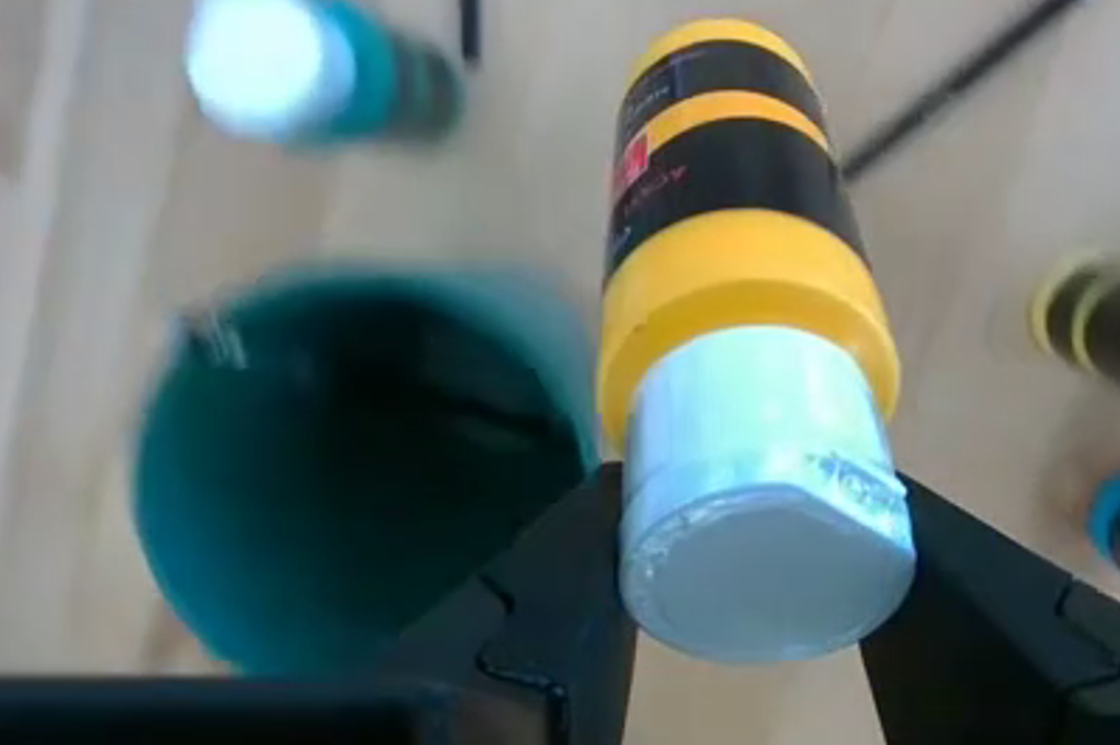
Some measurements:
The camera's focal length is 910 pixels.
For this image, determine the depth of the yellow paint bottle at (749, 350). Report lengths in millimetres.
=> about 88 millimetres
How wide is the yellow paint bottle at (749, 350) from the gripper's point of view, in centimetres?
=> about 3.0 centimetres
